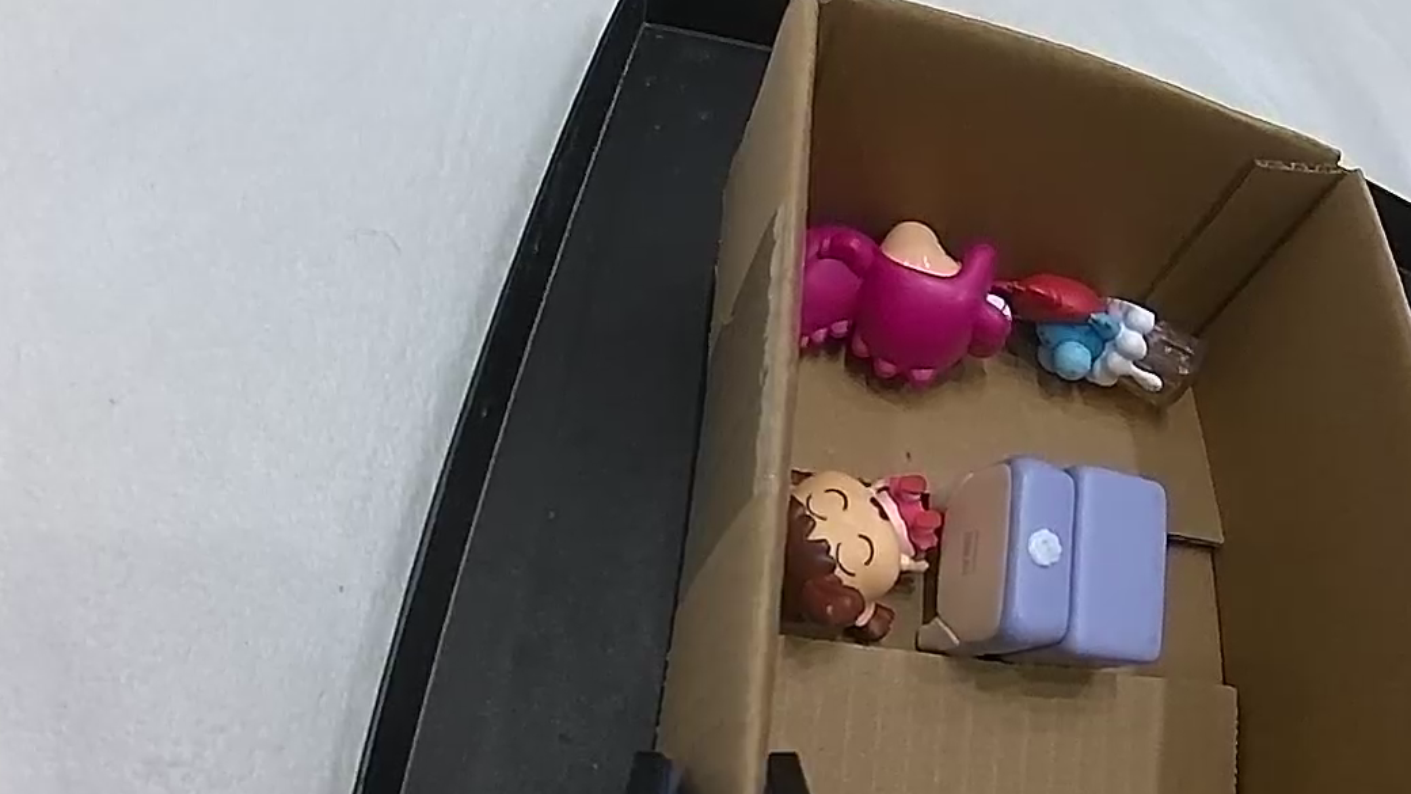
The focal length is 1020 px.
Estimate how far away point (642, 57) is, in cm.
31.3
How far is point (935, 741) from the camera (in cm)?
22.3
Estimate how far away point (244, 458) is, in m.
0.237
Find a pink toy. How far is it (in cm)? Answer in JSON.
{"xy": [905, 307], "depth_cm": 24.1}
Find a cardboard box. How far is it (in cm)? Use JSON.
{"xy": [1305, 748], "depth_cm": 21.0}
